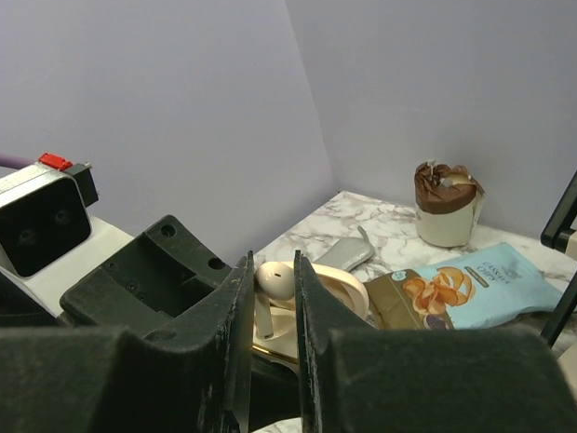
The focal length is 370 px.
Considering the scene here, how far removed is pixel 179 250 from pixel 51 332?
0.545ft

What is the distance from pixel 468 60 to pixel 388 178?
0.34 metres

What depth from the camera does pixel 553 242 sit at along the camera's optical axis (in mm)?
362

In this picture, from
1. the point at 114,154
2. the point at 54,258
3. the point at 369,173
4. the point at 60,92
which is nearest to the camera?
the point at 54,258

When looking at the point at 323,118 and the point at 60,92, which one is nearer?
the point at 60,92

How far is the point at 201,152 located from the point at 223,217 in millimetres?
161

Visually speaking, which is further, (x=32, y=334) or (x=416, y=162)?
(x=416, y=162)

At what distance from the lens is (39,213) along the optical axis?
172 millimetres

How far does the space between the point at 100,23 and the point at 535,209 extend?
832mm

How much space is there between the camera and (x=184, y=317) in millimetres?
88

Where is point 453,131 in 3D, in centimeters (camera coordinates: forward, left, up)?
(69.8, -31.8, 16.3)

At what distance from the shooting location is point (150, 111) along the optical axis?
2.300 ft

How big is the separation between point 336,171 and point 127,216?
562 mm

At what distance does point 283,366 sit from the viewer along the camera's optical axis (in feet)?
0.50

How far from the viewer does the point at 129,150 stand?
0.69 metres

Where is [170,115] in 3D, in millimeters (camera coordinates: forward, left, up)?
(727, 234, 202)

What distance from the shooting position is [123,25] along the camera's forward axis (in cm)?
64.0

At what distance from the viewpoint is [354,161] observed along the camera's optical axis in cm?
95.2

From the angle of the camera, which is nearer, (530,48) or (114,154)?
(530,48)

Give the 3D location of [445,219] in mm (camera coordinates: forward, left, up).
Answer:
(680, -294, -5)

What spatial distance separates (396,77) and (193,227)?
1.744 feet

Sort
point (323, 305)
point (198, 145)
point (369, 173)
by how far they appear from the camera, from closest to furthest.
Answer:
point (323, 305)
point (198, 145)
point (369, 173)

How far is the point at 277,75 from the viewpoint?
2.825ft
